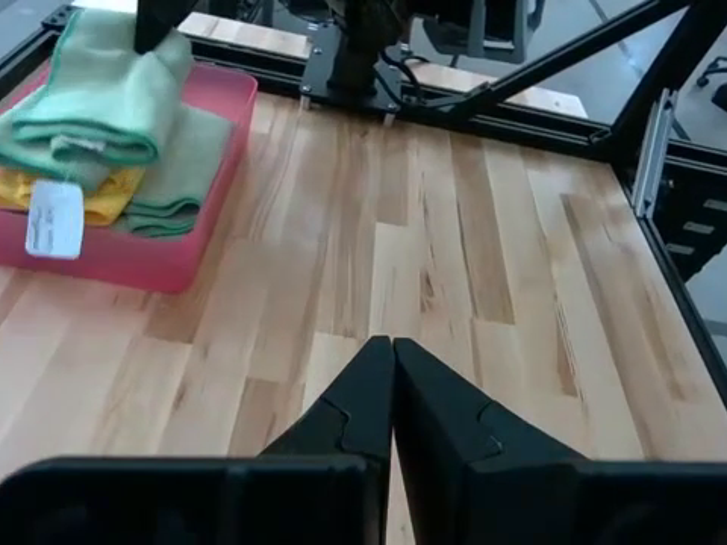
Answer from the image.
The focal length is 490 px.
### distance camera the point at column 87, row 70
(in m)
0.395 m

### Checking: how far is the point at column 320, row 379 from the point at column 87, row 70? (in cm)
31.4 cm

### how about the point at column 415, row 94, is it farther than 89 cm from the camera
no

